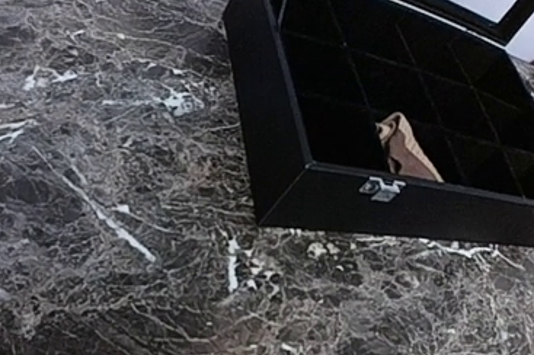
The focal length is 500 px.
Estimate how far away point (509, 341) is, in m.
0.41
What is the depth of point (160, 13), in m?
0.44
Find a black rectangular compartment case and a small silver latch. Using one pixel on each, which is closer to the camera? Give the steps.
Black rectangular compartment case: pixel (357, 57), depth ≈ 43.1 cm
Small silver latch: pixel (381, 189), depth ≈ 32.0 cm
Depths: 32.0 < 43.1
Closer to the camera: small silver latch
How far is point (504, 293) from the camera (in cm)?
43.3
